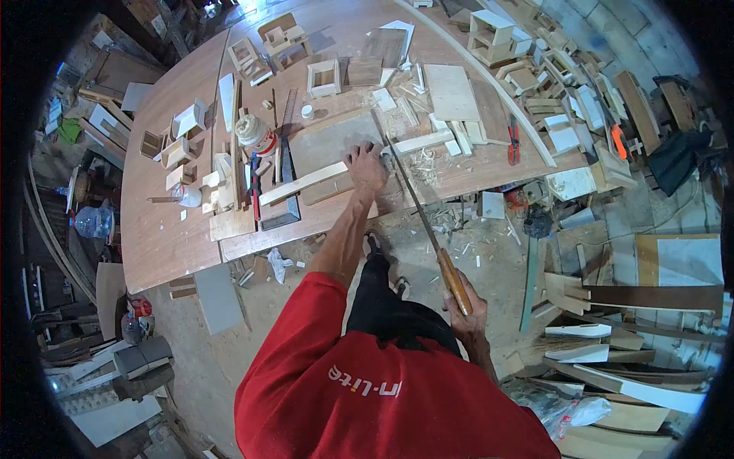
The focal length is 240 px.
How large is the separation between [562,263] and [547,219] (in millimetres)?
367

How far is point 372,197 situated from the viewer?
18.76 inches

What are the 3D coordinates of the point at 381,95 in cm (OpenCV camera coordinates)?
(0.4, -39.8, 57.6)

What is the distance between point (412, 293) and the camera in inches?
51.70

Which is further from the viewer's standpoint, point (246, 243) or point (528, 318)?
point (528, 318)

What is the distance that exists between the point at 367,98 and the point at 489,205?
0.954 m

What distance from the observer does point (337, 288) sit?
1.163ft

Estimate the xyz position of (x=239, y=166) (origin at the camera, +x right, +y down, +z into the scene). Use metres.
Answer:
(-0.407, -0.205, 0.572)

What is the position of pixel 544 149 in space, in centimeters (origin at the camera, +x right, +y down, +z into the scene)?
(48.9, -26.2, 53.9)

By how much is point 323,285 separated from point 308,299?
38mm

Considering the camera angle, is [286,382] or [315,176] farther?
[315,176]

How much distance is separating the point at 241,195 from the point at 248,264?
0.954 m

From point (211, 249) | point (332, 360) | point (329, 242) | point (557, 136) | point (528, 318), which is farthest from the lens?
point (528, 318)

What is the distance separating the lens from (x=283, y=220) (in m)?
0.571

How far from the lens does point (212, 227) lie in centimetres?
57.9

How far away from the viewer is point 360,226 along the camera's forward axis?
44.2 cm

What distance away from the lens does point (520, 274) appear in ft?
4.342

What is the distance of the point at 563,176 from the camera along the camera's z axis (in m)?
0.549

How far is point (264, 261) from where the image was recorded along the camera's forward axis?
53.15 inches

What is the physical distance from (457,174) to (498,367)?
1.433 metres

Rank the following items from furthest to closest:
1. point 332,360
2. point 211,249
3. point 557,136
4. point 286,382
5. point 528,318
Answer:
point 528,318
point 211,249
point 557,136
point 332,360
point 286,382

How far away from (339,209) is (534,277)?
4.471ft

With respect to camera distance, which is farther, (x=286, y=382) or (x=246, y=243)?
(x=246, y=243)
